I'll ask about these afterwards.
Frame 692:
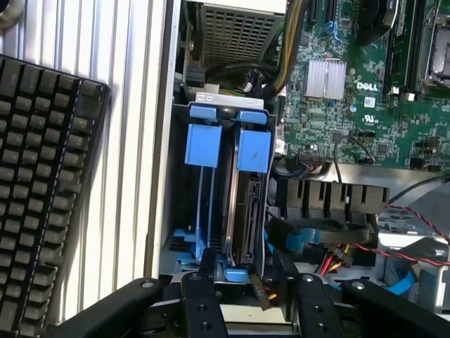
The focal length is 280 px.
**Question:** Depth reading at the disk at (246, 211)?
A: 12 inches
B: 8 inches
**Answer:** B: 8 inches

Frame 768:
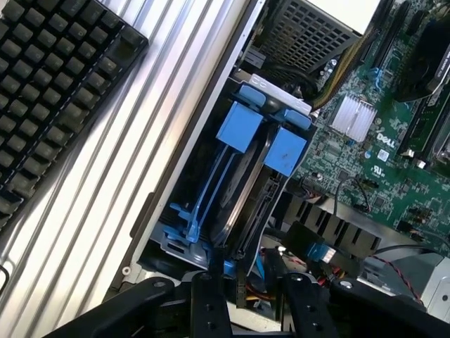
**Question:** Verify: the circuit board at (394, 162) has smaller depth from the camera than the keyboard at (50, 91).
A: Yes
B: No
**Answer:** B: No

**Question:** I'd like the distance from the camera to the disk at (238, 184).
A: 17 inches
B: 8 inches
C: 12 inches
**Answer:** B: 8 inches

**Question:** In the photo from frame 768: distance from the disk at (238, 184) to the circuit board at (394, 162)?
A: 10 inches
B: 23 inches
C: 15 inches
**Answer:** A: 10 inches

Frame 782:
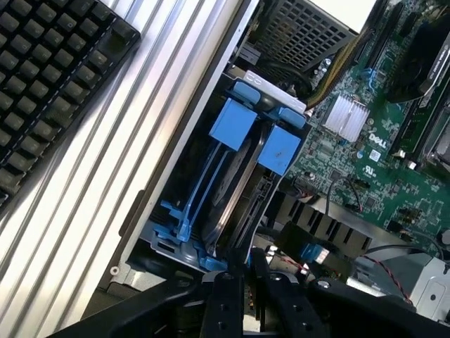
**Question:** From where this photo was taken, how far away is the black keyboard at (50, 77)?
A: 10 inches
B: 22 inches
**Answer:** A: 10 inches

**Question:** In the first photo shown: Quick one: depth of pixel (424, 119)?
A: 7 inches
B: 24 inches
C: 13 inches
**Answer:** C: 13 inches

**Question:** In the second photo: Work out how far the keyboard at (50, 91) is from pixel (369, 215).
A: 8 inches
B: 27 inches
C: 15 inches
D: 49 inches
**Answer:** C: 15 inches

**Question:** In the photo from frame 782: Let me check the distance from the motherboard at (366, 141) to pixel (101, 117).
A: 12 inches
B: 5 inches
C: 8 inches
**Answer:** A: 12 inches

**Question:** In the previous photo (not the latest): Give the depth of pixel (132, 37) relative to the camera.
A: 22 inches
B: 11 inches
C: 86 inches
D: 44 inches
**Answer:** B: 11 inches

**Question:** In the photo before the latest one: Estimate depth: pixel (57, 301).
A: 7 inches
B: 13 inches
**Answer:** B: 13 inches

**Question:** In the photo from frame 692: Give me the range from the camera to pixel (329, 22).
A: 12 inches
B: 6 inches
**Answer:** A: 12 inches

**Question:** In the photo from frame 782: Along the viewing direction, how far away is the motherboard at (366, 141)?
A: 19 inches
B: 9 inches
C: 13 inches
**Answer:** C: 13 inches

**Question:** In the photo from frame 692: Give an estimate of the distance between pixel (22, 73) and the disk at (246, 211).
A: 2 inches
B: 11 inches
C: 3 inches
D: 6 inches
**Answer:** B: 11 inches

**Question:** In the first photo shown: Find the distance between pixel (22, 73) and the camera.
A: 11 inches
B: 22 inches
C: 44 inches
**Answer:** A: 11 inches

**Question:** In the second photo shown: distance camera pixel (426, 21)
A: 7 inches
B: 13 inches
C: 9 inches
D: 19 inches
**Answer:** B: 13 inches

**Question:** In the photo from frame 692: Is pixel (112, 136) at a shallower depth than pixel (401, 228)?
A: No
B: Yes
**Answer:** A: No

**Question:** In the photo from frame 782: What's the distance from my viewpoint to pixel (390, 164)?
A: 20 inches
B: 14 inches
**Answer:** B: 14 inches

